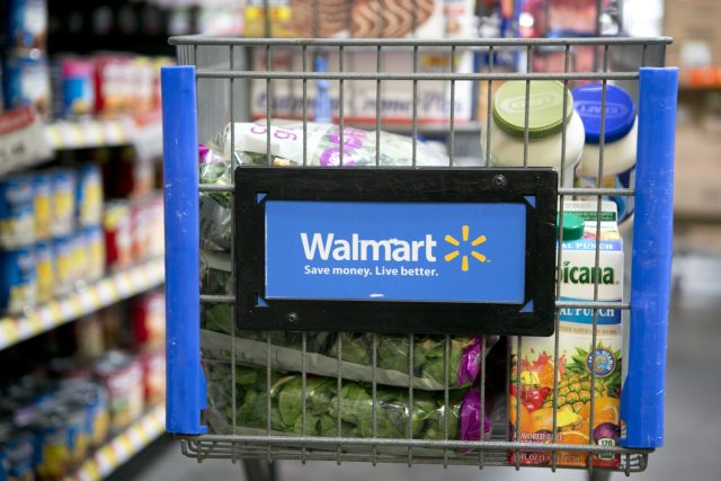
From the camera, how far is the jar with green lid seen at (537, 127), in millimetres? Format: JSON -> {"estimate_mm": 1316}
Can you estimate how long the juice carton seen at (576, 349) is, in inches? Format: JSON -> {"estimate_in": 9.2}
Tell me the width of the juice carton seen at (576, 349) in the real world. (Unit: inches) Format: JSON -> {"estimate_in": 3.7}
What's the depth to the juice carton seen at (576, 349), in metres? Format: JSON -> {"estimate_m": 1.308}
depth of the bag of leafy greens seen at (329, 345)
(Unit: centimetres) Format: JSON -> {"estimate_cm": 133.0}
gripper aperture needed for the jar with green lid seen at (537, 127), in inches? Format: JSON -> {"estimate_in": 3.9}
